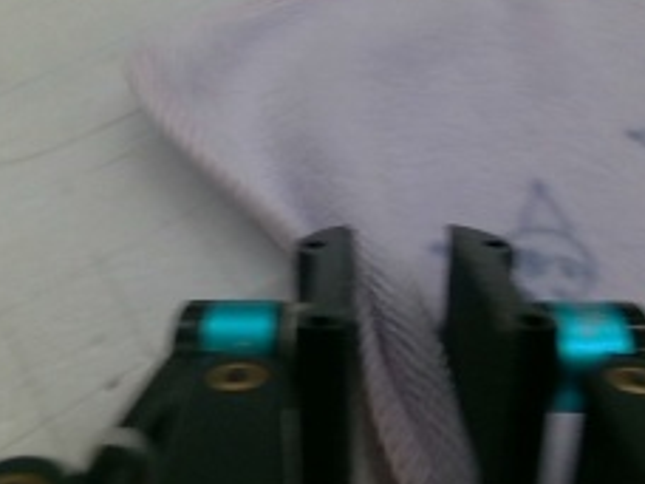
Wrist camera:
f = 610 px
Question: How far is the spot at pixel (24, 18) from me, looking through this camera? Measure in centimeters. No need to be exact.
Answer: 16 cm

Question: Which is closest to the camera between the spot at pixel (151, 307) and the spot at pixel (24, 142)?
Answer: the spot at pixel (151, 307)

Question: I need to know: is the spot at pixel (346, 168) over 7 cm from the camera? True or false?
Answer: true

